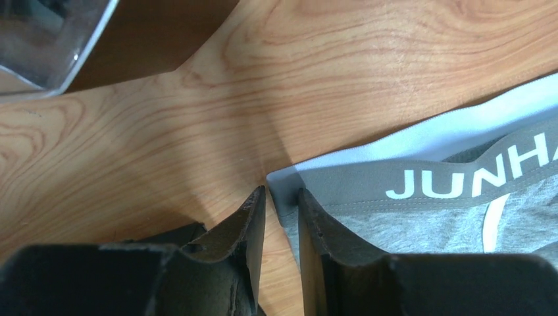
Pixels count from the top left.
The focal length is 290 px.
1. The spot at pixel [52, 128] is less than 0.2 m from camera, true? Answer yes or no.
Yes.
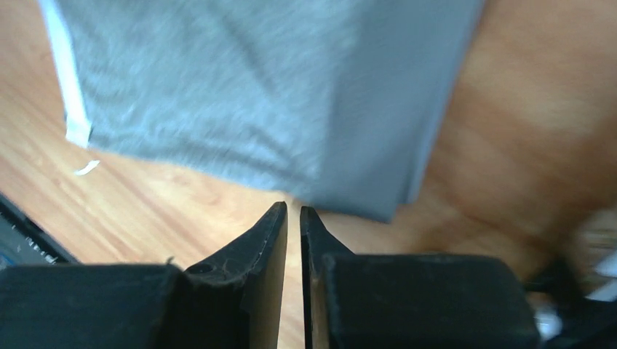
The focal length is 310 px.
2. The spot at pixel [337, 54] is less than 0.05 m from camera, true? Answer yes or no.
No.
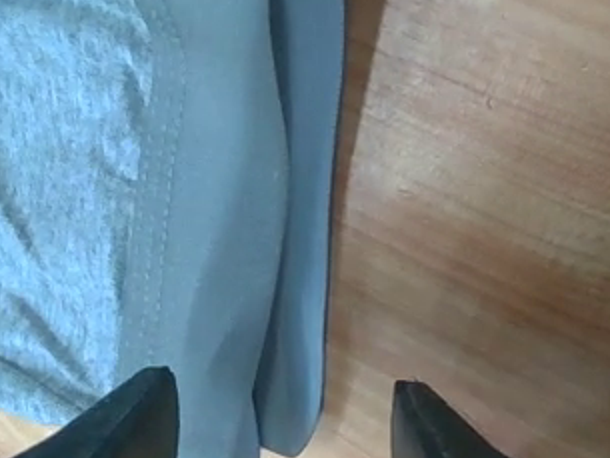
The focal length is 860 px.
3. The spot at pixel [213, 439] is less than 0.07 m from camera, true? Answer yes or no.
No.
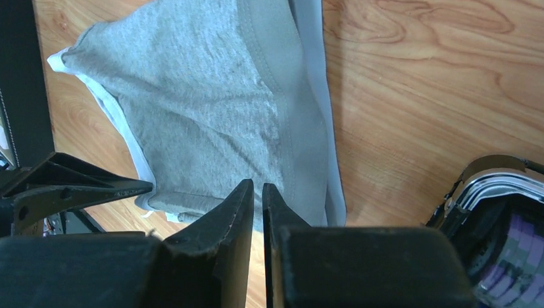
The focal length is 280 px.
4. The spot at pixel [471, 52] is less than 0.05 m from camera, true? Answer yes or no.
No.
